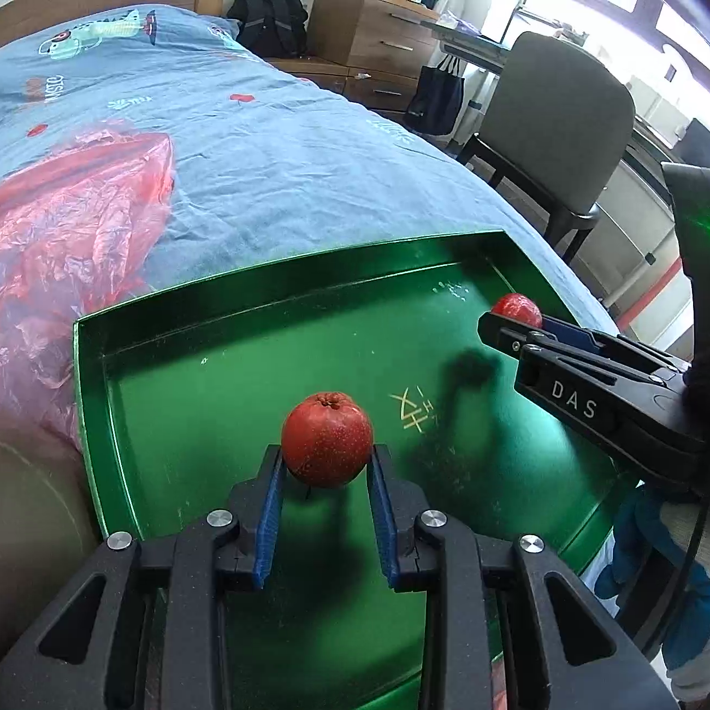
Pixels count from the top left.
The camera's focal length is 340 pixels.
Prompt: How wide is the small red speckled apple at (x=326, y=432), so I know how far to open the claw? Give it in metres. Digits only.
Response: 0.031

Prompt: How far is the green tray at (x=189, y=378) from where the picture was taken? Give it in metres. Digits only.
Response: 0.159

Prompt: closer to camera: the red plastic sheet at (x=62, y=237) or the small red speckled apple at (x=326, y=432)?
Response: small red speckled apple

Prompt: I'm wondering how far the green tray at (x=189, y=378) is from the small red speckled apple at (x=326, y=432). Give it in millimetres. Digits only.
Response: 91

